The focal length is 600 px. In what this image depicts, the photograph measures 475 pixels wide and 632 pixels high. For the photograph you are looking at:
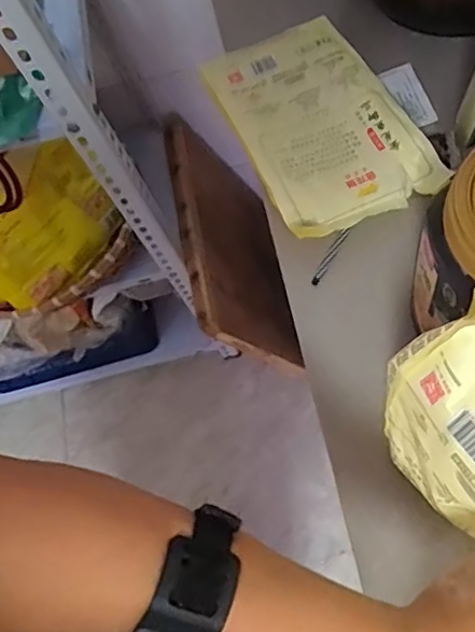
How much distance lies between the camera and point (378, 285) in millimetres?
550

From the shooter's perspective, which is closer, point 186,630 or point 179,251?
point 186,630

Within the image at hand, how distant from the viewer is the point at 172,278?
0.973 meters

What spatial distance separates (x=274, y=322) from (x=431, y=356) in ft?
2.358

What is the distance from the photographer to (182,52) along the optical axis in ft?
3.173

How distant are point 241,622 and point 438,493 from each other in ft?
0.515

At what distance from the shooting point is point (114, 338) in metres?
1.223

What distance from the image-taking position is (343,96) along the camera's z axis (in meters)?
0.601

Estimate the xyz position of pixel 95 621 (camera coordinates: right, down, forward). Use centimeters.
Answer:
(-6.0, 13.3, 29.3)

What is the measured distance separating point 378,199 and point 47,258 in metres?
0.529

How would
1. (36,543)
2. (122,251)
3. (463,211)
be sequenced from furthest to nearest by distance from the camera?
(122,251)
(463,211)
(36,543)

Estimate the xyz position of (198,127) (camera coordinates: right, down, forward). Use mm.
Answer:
(-72, -366, 1147)

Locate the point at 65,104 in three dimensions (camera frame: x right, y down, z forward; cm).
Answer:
(-17.0, -21.4, 61.4)

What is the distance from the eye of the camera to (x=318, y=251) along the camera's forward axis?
56.3 centimetres

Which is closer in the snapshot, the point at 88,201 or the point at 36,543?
the point at 36,543

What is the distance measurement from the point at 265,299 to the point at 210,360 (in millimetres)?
304

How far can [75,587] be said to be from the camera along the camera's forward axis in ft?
0.927

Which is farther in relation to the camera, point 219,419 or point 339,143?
point 219,419

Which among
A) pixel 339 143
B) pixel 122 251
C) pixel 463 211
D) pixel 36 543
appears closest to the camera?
pixel 36 543

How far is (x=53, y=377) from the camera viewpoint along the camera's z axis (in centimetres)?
130.9

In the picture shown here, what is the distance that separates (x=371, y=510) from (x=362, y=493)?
0.055 ft

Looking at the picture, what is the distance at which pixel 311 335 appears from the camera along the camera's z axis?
0.570 meters

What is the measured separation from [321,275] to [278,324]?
490 mm
